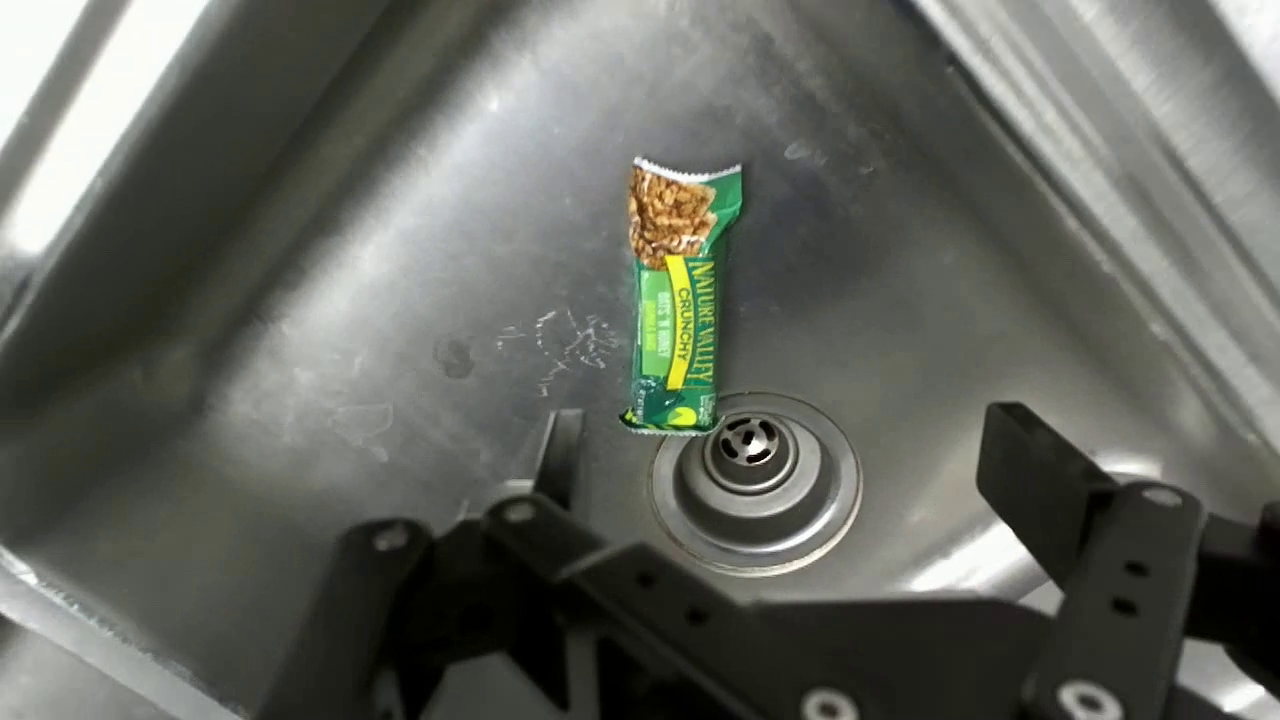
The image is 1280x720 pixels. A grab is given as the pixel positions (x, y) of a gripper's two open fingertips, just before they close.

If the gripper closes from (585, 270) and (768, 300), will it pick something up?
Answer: Yes

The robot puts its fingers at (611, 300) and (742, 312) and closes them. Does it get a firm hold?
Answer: Yes

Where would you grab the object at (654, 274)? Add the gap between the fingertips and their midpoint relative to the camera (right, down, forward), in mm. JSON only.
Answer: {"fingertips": [[614, 301], [740, 306]], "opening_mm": 60, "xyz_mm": [15, -23, 351]}

